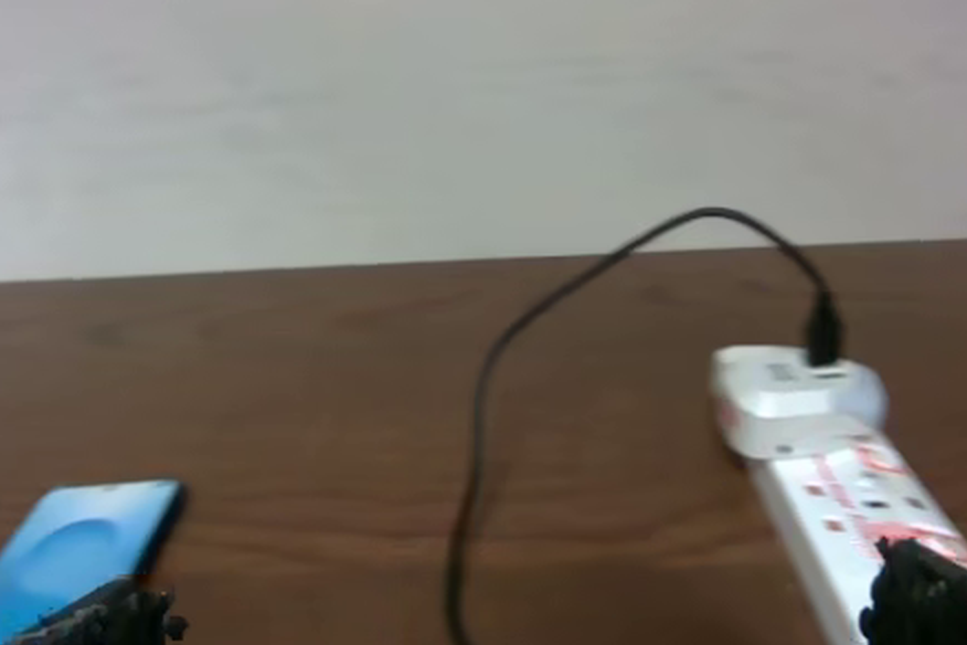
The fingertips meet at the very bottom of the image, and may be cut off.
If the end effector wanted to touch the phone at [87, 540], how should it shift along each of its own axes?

19 centimeters to the left, 14 centimeters down, 20 centimeters forward

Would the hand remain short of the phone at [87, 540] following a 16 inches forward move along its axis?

No

